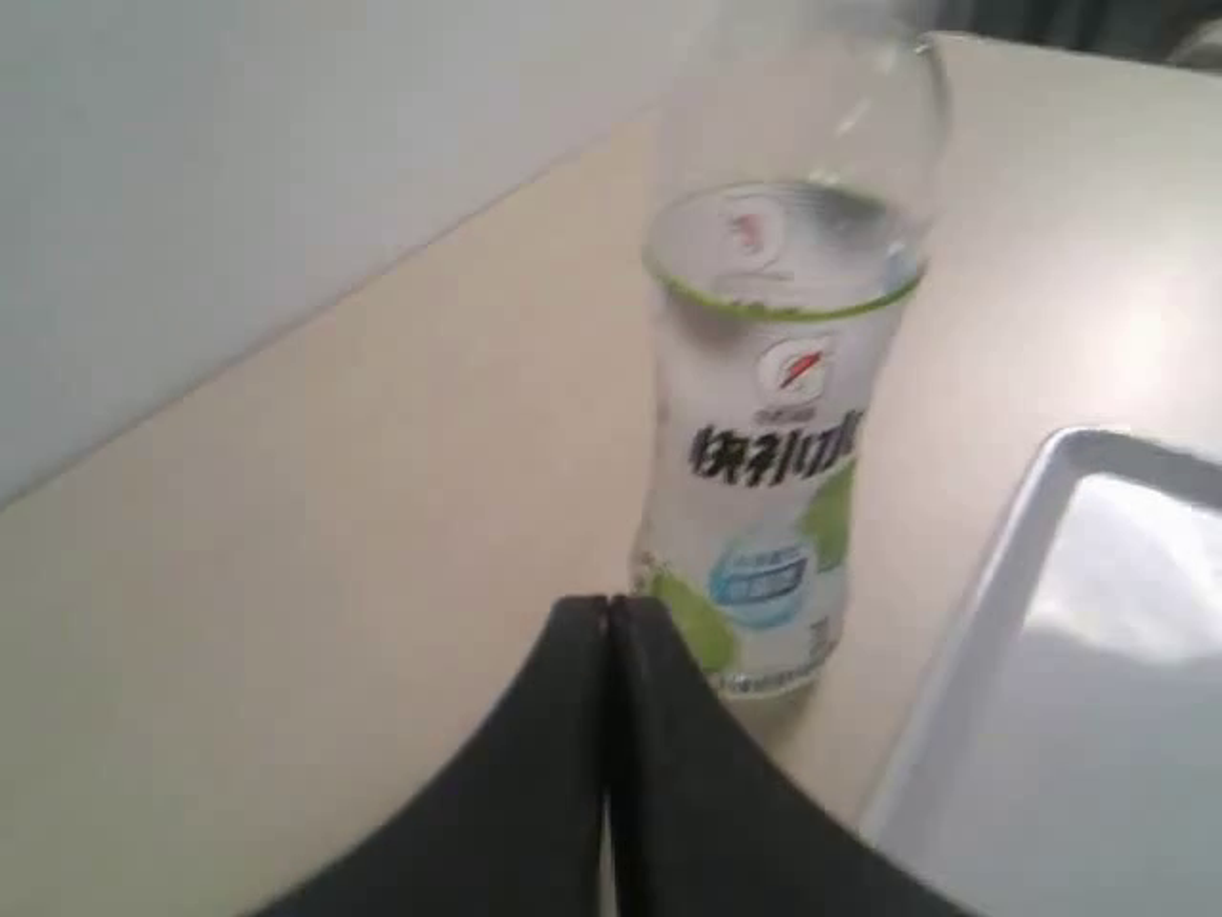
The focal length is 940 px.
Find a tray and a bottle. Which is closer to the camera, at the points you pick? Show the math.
Tray: at (1051, 788), depth ≈ 26.6 cm
Bottle: at (804, 128), depth ≈ 21.0 cm
Depths: 21.0 < 26.6
Closer to the camera: bottle
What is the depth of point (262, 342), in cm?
44.4
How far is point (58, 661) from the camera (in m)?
0.30
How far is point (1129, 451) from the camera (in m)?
0.37
